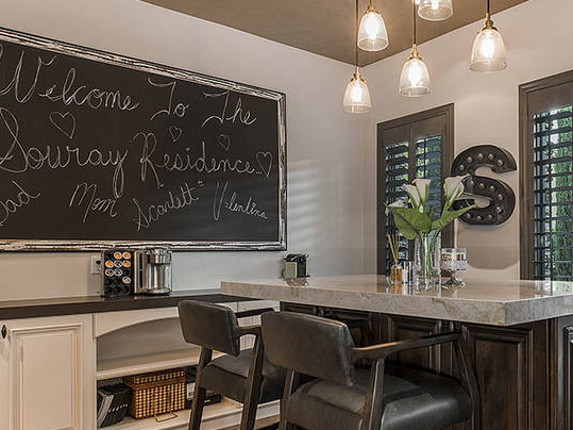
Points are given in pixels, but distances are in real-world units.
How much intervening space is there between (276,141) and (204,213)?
2.75 ft

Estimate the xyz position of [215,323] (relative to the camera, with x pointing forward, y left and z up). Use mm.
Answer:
(2131, 252, -405)

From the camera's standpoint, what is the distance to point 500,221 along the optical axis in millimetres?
3616

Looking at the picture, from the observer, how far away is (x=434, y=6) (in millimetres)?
2193

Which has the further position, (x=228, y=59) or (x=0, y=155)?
(x=228, y=59)

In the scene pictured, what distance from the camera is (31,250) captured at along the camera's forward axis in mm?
3448

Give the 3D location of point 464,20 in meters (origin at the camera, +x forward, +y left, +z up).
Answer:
(3.89, -1.29, 1.41)

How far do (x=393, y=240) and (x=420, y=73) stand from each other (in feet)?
7.48

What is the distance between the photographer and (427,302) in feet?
5.06

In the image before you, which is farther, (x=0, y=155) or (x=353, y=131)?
(x=353, y=131)

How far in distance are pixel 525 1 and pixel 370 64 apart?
1.65m

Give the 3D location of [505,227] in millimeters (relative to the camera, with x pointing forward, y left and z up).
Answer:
(3602, -1514, -81)

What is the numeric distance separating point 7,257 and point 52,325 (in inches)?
22.3

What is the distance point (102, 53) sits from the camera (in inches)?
147

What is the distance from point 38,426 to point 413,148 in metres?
3.12

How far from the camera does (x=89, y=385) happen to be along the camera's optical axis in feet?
10.4

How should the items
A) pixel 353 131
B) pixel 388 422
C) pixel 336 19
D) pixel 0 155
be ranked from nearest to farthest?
1. pixel 388 422
2. pixel 0 155
3. pixel 336 19
4. pixel 353 131

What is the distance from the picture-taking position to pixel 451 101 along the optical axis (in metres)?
4.07

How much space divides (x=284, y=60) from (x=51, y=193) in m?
2.02

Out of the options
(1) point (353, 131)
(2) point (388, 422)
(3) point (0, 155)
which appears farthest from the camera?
(1) point (353, 131)

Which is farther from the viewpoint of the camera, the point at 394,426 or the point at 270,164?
the point at 270,164

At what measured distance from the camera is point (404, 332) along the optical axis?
2.03 metres

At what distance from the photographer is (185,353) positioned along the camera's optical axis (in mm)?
3645
